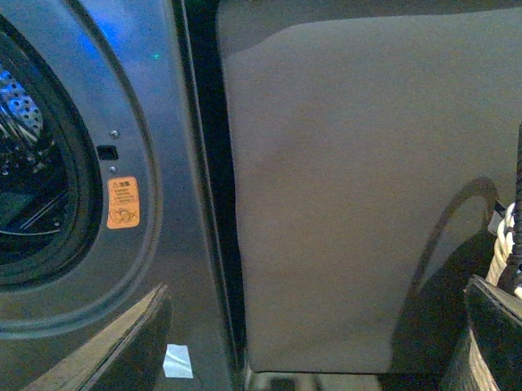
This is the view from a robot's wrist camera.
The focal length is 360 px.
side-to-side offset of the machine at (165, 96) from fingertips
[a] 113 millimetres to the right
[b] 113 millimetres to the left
b
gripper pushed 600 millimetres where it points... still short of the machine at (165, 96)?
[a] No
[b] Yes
a
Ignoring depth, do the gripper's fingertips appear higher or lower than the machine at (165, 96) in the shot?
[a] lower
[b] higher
a
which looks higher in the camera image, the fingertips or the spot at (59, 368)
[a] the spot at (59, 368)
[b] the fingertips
b
